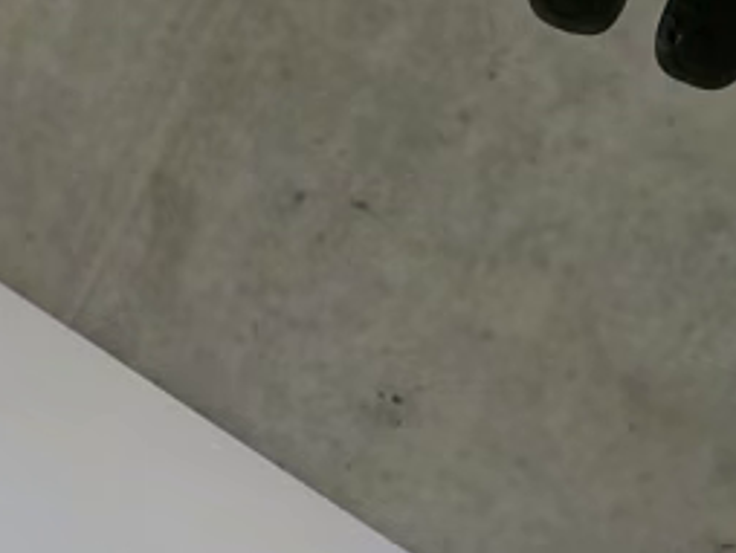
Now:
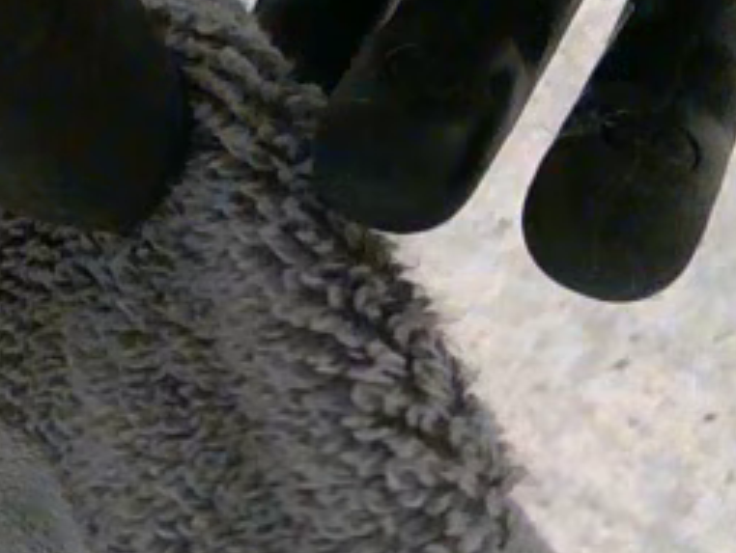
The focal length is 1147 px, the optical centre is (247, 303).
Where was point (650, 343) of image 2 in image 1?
out of view
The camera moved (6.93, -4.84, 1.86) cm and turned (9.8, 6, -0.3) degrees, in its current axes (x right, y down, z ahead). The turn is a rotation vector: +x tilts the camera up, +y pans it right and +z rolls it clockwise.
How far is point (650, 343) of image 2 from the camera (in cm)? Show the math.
Match in image 1: out of view, so can't triangulate
Depth by eye ≈ 59.6 cm
